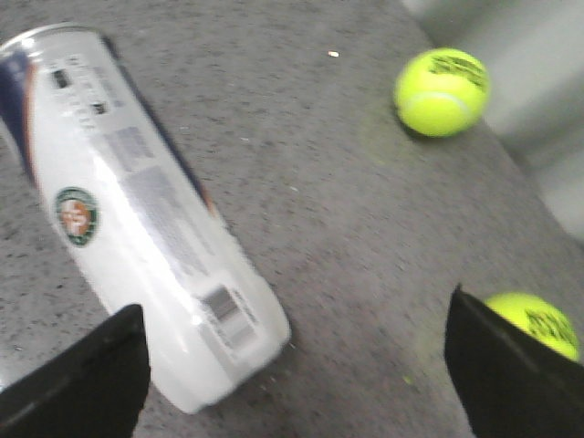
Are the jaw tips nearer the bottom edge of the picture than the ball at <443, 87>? Yes.
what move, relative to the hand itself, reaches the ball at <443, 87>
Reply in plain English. The ball at <443, 87> is 11 cm right, 4 cm up and 24 cm forward.
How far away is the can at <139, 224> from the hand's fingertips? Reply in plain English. 12 cm, roughly.
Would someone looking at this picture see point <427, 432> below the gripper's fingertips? Yes.
